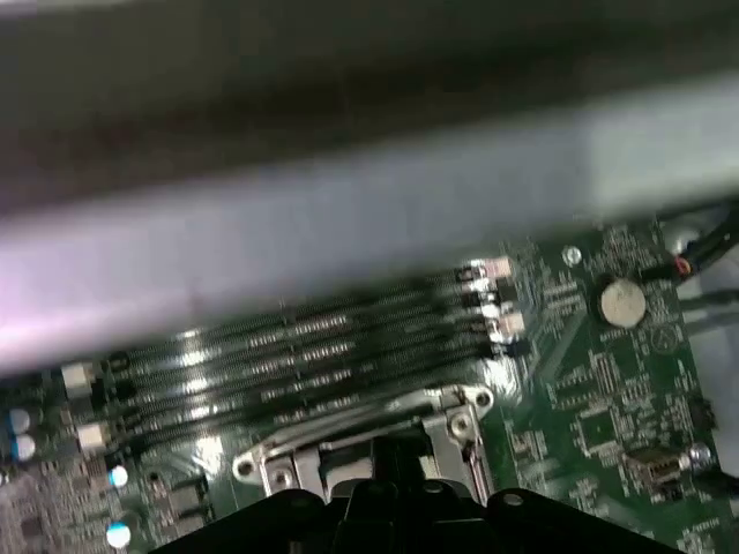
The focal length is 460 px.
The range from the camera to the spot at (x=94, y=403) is 0.147 m.
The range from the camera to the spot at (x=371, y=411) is 0.174 m.
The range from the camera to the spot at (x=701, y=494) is 0.193 m.
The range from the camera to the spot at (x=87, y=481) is 0.161 m.
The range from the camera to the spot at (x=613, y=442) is 0.188 m.
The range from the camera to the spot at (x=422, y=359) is 0.177 m.
